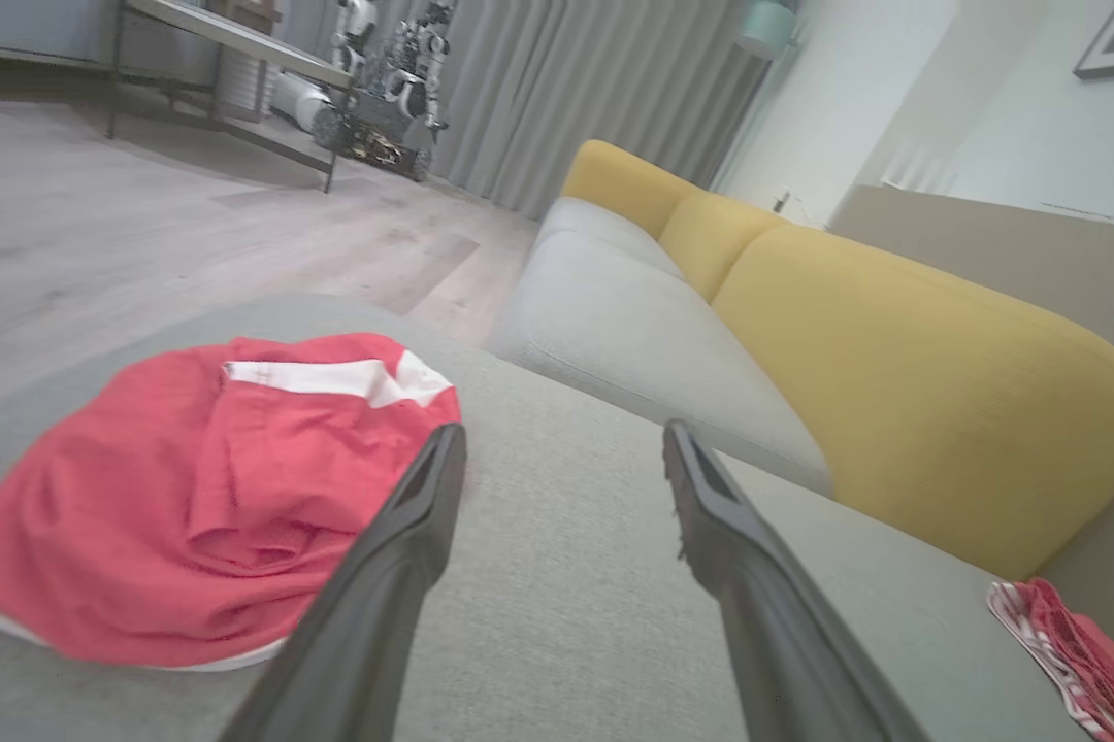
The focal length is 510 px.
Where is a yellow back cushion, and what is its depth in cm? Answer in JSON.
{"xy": [976, 408], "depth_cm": 66.3}
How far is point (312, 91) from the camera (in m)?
2.88
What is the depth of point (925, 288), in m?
0.86
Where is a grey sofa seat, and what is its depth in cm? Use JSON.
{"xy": [609, 326], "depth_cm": 80.9}
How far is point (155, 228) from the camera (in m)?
1.22
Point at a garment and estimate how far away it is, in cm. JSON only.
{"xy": [169, 524], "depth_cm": 19.1}
